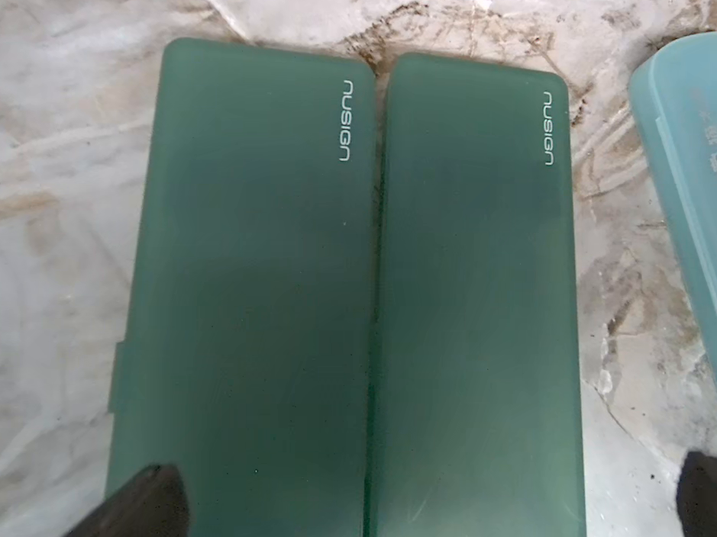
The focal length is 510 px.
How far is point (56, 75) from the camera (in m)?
0.175
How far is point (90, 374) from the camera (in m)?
0.161
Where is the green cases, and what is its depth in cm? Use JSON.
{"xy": [247, 274], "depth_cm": 15.2}
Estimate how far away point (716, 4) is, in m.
0.256
